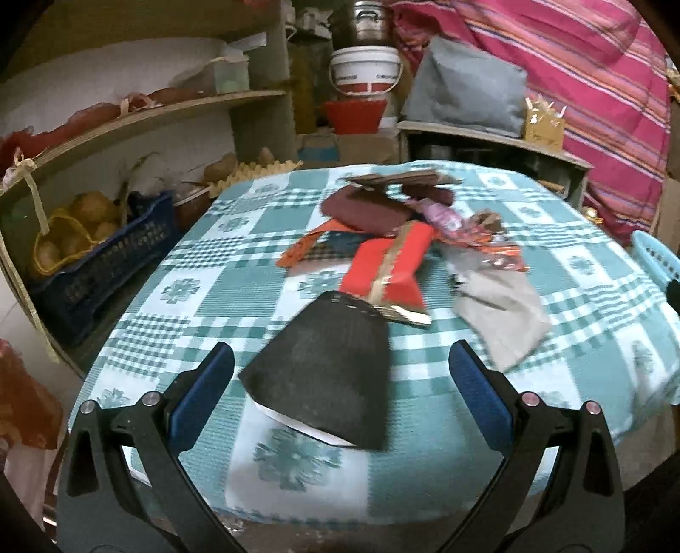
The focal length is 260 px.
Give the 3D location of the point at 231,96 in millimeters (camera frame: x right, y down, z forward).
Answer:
(-261, -419, 492)

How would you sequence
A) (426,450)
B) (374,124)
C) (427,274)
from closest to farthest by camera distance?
(426,450)
(427,274)
(374,124)

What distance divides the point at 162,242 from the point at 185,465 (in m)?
0.45

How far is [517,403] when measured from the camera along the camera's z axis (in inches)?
2.42

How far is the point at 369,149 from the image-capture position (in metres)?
0.76

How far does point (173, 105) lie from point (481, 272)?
56.2 cm

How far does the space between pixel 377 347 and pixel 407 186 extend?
0.18 meters

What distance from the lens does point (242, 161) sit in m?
0.90

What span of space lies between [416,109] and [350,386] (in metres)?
1.10

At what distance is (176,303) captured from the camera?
0.23 meters

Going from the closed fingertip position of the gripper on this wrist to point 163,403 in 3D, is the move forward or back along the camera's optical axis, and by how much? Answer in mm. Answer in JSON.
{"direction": "back", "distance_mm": 70}

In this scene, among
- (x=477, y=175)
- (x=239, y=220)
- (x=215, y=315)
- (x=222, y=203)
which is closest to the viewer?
(x=215, y=315)

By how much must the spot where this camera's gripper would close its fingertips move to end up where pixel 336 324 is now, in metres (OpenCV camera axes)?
(-0.002, -0.007, 0.005)

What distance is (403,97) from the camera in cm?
92.9

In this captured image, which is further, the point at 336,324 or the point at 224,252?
the point at 224,252

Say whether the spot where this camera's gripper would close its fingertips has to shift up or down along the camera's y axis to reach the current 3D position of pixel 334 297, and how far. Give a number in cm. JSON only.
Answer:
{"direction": "up", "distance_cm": 2.0}

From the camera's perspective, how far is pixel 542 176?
2.560ft

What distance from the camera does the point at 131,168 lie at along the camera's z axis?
0.48 metres

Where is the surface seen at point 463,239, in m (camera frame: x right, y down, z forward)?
(0.109, -0.028, 0.212)

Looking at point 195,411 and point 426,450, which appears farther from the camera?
point 426,450

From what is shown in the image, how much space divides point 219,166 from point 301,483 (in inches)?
32.62

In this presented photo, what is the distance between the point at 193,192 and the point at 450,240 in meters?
0.55

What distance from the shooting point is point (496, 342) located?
0.522 ft

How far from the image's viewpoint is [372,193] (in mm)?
265

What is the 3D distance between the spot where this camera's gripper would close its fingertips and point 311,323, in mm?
18

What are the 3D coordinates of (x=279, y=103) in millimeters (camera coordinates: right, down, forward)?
(-200, -554, 725)

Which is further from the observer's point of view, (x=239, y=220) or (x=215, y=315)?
(x=239, y=220)
